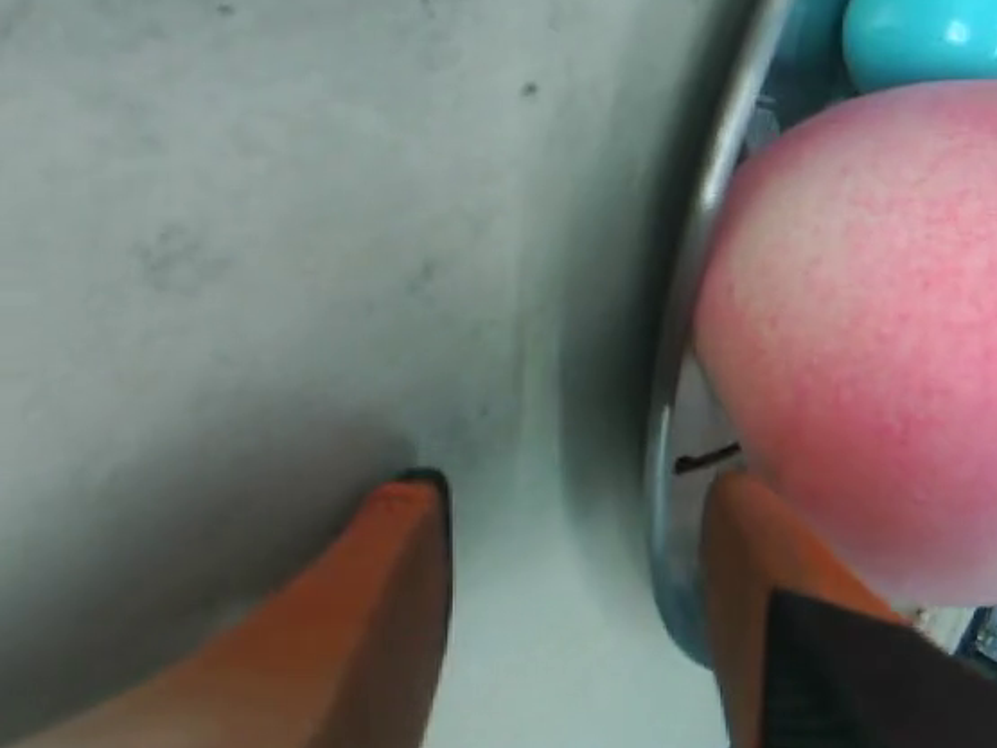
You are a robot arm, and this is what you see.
How far would my fingertips travel in a straight line to get to the peach near (917, 320)? (Unit: metres)
0.051 m.
